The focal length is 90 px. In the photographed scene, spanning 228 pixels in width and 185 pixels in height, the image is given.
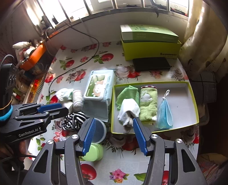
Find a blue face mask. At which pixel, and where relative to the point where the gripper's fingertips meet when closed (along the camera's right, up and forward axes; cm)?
(164, 112), offset (14.3, -0.8, 8.7)

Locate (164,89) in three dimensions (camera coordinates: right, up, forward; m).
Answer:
(0.179, 0.025, 0.274)

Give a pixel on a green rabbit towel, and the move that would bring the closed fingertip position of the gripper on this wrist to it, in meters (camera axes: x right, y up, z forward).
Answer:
(148, 105), offset (0.097, 0.011, 0.105)

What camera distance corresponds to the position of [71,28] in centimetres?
36.5

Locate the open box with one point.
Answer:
(191, 91)

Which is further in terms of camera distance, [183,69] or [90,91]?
[183,69]

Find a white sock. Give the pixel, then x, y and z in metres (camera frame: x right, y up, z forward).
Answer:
[128,110], at (0.035, -0.034, 0.204)

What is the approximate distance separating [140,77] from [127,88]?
0.100 metres

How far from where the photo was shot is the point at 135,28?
267 millimetres

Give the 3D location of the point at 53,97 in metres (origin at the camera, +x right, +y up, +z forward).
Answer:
(-0.315, -0.005, 0.378)

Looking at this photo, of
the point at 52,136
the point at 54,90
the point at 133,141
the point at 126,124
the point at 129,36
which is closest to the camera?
the point at 126,124

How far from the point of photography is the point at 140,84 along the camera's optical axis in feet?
0.898

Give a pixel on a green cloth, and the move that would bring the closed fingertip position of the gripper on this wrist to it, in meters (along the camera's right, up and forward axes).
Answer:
(125, 94), offset (0.034, 0.044, 0.139)

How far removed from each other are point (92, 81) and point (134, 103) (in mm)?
147

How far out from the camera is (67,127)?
27.0 cm

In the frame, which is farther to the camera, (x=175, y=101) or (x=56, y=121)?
(x=56, y=121)

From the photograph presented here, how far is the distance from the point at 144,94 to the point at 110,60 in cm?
24.8

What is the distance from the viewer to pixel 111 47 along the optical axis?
45.5cm

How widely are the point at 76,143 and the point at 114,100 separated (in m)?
0.216

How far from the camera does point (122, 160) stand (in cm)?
20.9

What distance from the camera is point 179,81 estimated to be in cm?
23.8

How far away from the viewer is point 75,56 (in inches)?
19.51
